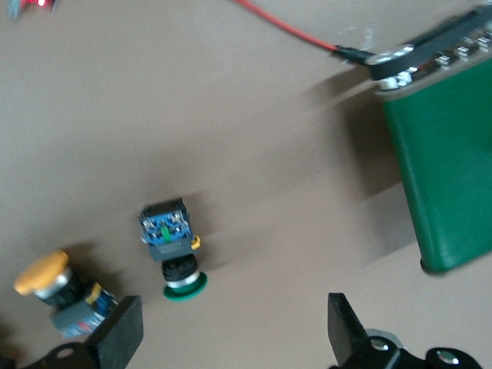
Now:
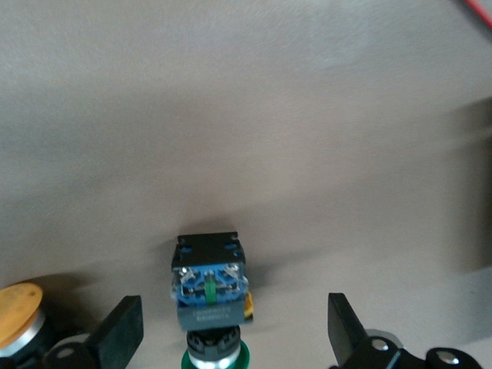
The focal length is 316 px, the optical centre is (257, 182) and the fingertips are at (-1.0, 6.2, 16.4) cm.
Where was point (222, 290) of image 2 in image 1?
[172, 231]
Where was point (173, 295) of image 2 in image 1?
[143, 239]
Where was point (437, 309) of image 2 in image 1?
[346, 235]
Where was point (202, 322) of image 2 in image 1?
[164, 254]
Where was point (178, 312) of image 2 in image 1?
[148, 249]
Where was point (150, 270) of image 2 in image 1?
[131, 232]
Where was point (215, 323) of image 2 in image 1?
[174, 254]
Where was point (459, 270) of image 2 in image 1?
[353, 201]
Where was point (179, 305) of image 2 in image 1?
[148, 245]
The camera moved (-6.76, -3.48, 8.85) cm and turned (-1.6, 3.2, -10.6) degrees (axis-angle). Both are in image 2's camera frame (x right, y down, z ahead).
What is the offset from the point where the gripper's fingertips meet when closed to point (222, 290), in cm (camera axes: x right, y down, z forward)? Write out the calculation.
Same point in image 1: (172, 231)
Lens distortion: small
With the camera's turn undone = (172, 231) rotated by (1.6, -3.2, 10.6) degrees = (146, 205)
Disparity in y = 205 - 290 = -85 px
Pixels from centre = 205 - 182 = 23 px
Depth = (focal length * move down - pixels from centre * move ahead) / disparity = (316 * (-3.48) - 23 * 8.85) / (-85) = (-1099.68 - 203.55) / (-85) = -1303.23 / (-85) = 15.3 cm
Right of the camera = (x - centre x) * depth / focal length = (222 - 257) * 15.3 / 316 = -1.7 cm
Down from the camera = (y - centre y) * depth / focal length = (290 - 182) * 15.3 / 316 = 5.2 cm
Offset = (right, down, depth) - fingertips = (-1.7, 5.2, 15.3) - (-1.0, 6.2, 16.4) = (-0.7, -1.0, -1.1) cm
Between the fingers? maybe
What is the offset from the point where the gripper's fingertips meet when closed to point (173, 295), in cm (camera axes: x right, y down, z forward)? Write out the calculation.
Same point in image 1: (143, 239)
Lens distortion: small
With the camera's turn undone = (143, 239) rotated by (1.6, -3.2, 10.6) degrees = (115, 207)
Disparity in y = 207 - 295 = -88 px
Pixels from centre = 207 - 182 = 25 px
Depth = (focal length * move down - pixels from centre * move ahead) / disparity = (316 * (-3.48) - 25 * 8.85) / (-88) = (-1099.68 - 221.25) / (-88) = -1320.93 / (-88) = 15.0 cm
Right of the camera = (x - centre x) * depth / focal length = (173 - 257) * 15.0 / 316 = -4.0 cm
Down from the camera = (y - centre y) * depth / focal length = (295 - 182) * 15.0 / 316 = 5.4 cm
Offset = (right, down, depth) - fingertips = (-4.0, 5.4, 15.0) - (-1.0, 6.2, 16.4) = (-3.0, -0.8, -1.4) cm
Between the fingers? maybe
